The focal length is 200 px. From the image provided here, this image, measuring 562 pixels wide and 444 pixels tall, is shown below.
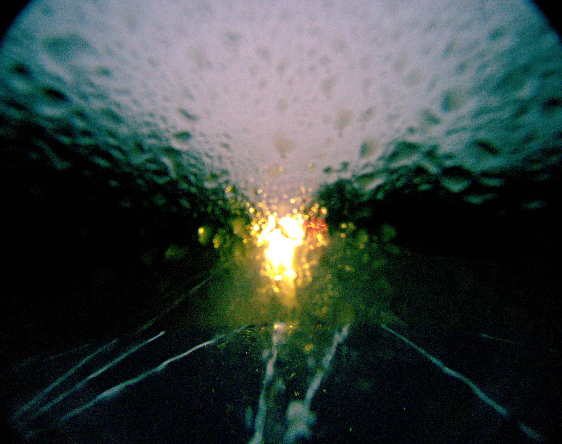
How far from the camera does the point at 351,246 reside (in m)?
12.4

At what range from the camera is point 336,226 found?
108 feet

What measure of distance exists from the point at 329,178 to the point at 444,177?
3138cm

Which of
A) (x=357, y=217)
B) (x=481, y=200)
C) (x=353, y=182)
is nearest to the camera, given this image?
(x=481, y=200)

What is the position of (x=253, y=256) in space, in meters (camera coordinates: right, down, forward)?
(-1.33, 1.67, 9.48)

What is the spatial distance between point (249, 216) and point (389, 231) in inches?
1135

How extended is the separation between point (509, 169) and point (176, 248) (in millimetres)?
20389

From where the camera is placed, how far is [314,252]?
10519 millimetres

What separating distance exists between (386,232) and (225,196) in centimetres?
3239

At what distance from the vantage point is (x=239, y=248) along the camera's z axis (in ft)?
44.3

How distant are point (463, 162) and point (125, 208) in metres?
26.9

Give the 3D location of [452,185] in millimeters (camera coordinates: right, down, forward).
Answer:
(10856, -2310, 12577)

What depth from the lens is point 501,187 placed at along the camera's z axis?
10.5 m

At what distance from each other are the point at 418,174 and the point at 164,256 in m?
21.5

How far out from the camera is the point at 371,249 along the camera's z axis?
10.8 m

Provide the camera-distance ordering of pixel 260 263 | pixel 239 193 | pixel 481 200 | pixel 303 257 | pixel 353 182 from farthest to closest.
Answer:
pixel 239 193
pixel 353 182
pixel 481 200
pixel 303 257
pixel 260 263

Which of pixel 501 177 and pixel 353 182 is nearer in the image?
pixel 501 177

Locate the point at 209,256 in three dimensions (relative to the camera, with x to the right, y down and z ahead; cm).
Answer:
(-385, 184, 1067)

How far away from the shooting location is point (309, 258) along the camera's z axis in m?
8.93

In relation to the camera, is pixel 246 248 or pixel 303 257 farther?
pixel 246 248

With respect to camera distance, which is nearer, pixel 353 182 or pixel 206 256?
pixel 206 256

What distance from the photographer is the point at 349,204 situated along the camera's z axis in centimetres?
2846

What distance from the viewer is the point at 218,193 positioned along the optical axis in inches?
1463
